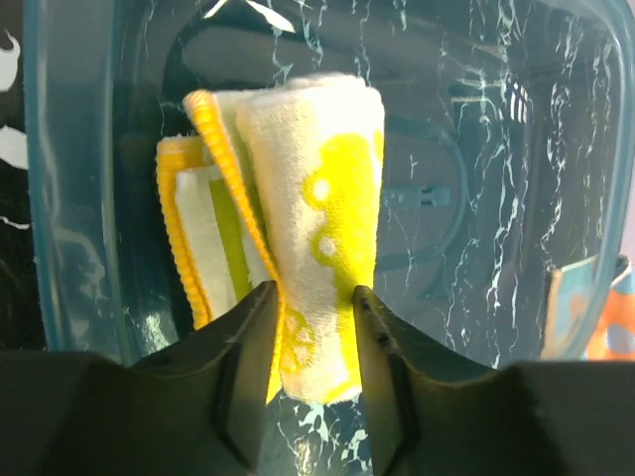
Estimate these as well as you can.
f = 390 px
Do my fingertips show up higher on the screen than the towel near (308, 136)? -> No.
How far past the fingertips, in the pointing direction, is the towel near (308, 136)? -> About 3.4 cm.
